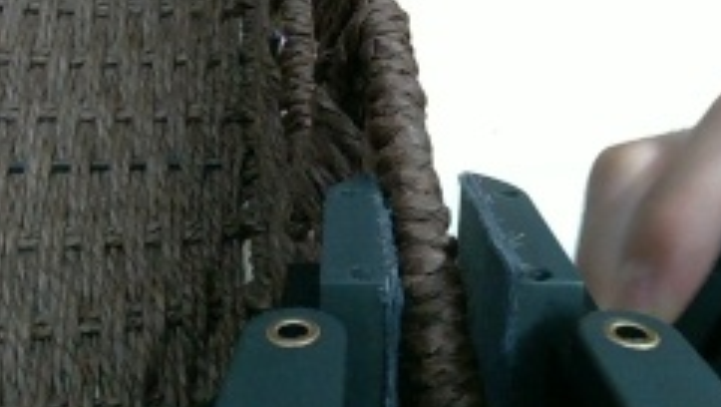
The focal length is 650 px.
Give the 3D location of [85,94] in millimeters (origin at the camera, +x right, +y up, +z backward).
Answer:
(-89, 36, -210)

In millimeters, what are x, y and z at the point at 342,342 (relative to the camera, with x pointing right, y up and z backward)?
(-2, -15, -69)

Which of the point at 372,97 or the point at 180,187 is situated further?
the point at 180,187

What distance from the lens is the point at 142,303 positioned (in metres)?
0.183

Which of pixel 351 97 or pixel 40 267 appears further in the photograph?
pixel 40 267

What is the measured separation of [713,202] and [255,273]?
0.122 m

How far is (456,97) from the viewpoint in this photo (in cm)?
27.0

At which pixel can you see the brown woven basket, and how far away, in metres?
[28, 127], 0.201 metres

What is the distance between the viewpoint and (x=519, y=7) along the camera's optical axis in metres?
0.307

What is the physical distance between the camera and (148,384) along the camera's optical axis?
17.5 cm

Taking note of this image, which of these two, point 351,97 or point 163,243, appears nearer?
point 351,97

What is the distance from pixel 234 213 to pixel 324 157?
2.61 inches

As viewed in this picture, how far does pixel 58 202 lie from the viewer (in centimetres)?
19.3

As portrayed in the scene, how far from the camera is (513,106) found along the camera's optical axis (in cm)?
27.4

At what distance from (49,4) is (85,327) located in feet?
0.376

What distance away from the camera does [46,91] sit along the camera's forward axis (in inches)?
8.17

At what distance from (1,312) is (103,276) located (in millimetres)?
27

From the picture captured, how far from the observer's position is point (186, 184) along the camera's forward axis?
0.204 meters
